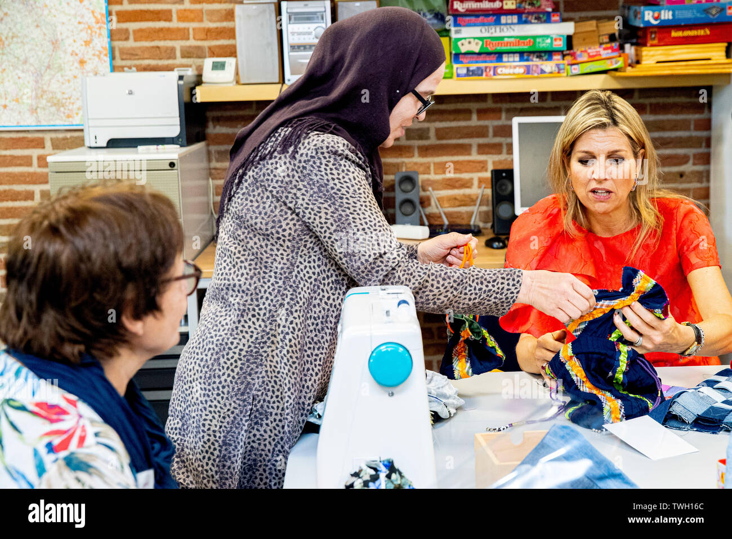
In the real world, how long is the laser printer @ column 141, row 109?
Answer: 0.35 metres
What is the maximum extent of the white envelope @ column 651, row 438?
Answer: 0.17 metres
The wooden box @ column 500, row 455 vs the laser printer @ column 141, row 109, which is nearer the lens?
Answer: The wooden box
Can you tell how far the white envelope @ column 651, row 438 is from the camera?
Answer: 1.90 metres
